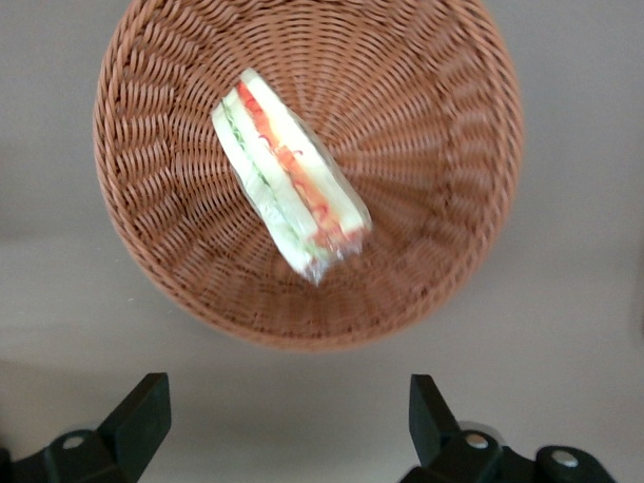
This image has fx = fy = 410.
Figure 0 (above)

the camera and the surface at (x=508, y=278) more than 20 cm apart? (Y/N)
Y
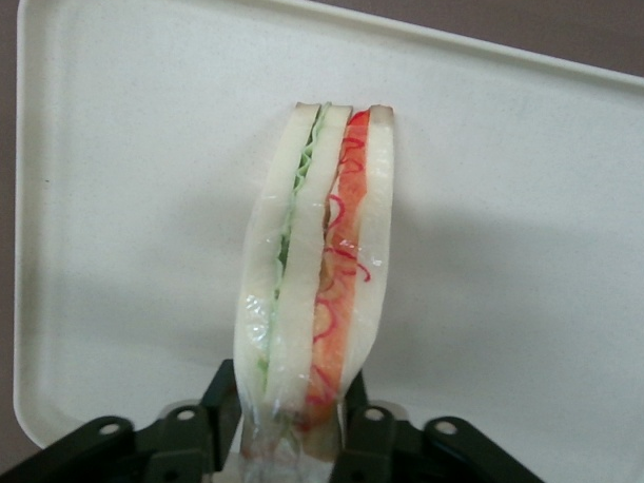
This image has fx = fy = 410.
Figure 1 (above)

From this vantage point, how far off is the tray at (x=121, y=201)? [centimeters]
approximately 21.0 cm
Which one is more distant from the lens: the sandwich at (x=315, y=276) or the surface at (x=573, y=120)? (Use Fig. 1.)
the surface at (x=573, y=120)
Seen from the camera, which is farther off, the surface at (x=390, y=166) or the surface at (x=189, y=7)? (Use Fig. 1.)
the surface at (x=189, y=7)
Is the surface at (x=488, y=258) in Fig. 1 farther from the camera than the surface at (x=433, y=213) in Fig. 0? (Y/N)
N
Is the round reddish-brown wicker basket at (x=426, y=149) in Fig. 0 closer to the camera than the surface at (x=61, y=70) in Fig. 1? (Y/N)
N
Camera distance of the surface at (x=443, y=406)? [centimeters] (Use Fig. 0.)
approximately 12.2 cm
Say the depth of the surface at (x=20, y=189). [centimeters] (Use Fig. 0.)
approximately 33.9 cm
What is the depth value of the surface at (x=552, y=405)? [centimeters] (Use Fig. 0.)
approximately 40.1 cm
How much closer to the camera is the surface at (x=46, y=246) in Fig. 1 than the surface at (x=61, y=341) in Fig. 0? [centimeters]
16.2 cm
